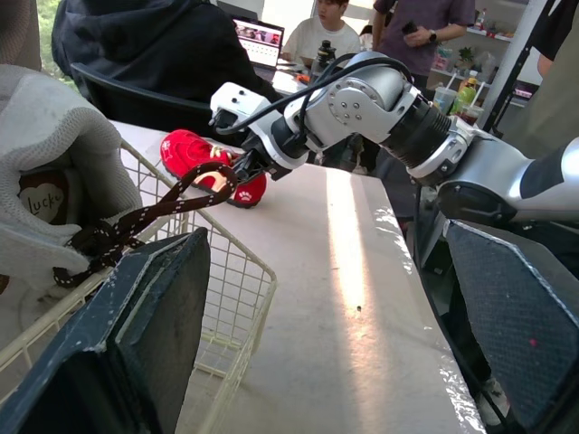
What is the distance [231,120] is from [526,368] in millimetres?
353

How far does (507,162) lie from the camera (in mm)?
308

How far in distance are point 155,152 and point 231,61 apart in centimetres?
33.8

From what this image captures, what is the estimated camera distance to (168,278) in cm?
7.0

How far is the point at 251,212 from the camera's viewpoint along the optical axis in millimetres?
492

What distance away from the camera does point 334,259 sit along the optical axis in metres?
0.443

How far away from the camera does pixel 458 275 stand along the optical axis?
94 millimetres

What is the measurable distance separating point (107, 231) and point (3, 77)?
64mm

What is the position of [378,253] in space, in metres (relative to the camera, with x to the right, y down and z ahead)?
(0.114, 0.049, 0.481)

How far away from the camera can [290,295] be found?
1.225 feet

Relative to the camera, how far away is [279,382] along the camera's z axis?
0.927 feet

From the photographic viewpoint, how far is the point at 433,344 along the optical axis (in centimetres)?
35.6

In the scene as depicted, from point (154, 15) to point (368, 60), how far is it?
646mm

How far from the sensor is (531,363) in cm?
6.6

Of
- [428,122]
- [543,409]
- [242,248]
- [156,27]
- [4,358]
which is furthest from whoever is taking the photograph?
[156,27]

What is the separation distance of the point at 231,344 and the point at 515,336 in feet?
0.860

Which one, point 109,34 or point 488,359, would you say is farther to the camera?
point 109,34

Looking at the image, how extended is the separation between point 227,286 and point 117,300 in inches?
12.00

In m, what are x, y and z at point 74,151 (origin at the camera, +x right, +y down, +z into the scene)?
(-0.086, -0.026, 0.139)

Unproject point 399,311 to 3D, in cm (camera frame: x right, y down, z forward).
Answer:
(11.5, 10.2, 38.8)

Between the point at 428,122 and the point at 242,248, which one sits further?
the point at 428,122

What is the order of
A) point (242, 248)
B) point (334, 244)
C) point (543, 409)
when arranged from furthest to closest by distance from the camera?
point (334, 244) → point (242, 248) → point (543, 409)

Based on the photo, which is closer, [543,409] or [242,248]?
[543,409]
